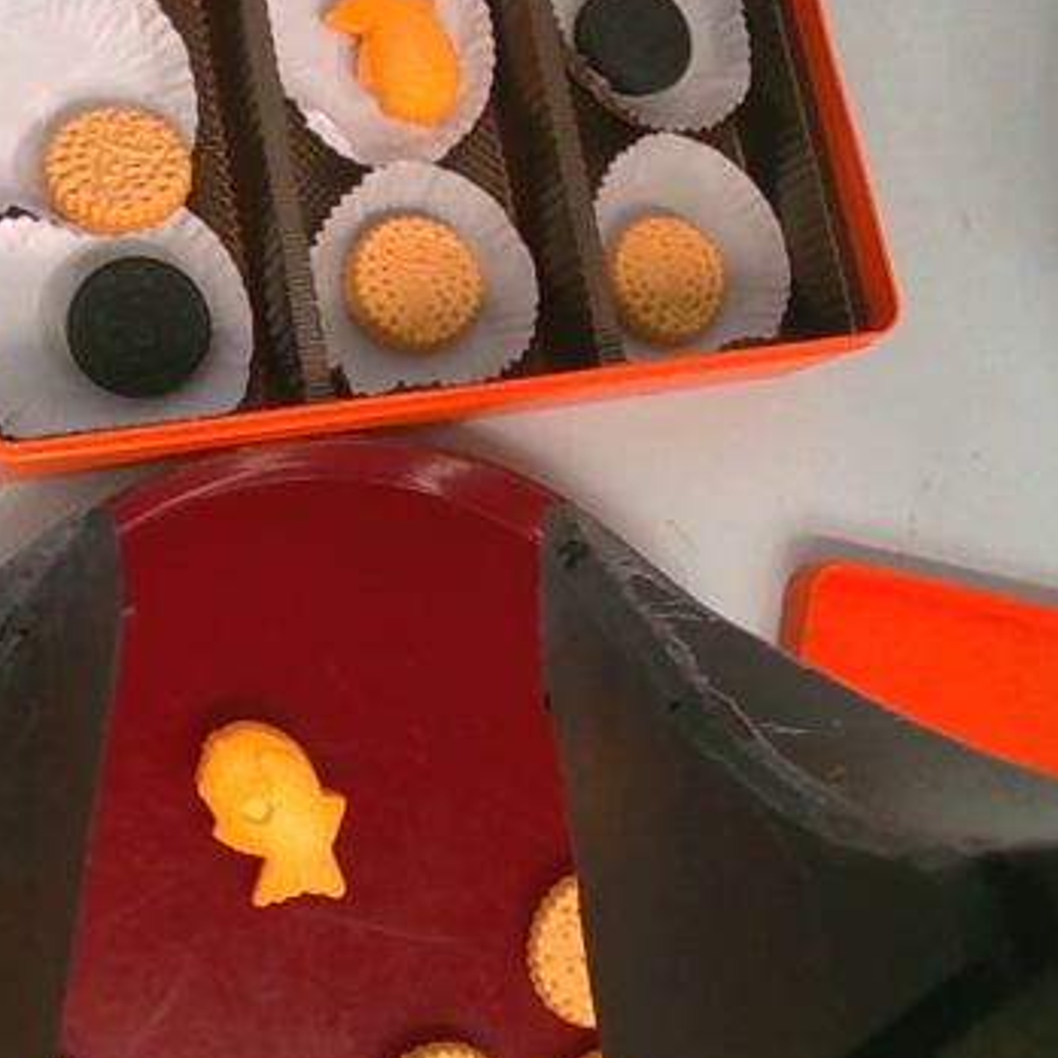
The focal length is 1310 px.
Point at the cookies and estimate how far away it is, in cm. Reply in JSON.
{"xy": [272, 813], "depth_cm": 40.0}
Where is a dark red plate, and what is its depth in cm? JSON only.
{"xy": [384, 664], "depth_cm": 43.5}
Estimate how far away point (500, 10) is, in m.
0.477
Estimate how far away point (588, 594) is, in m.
0.118
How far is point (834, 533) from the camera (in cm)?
49.9
